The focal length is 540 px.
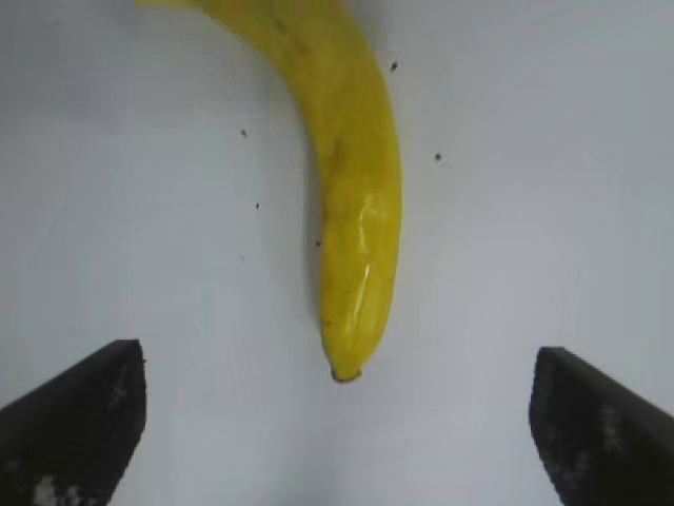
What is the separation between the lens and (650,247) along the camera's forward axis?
0.26 meters

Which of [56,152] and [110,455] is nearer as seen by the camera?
[110,455]

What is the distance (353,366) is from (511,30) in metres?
0.16

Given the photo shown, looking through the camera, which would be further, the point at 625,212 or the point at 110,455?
the point at 625,212

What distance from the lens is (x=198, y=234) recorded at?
25.3 cm

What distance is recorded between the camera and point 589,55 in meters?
0.24

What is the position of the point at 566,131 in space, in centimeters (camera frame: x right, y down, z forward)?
(10.1, -4.9, 24.4)

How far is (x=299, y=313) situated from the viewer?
0.861ft

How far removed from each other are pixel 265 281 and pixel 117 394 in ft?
0.50

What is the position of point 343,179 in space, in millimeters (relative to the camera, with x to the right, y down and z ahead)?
(1, -25, 216)

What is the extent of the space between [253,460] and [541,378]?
0.20 m

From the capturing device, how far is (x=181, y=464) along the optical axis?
10.99 inches

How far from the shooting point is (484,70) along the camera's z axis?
0.24m

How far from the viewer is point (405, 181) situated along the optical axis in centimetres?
24.8

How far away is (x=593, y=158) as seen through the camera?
9.74 inches

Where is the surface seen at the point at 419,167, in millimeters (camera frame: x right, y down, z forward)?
(36, -34, 247)

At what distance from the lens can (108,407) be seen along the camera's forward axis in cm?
10.4

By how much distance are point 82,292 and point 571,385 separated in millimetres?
227

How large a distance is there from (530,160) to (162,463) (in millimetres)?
235
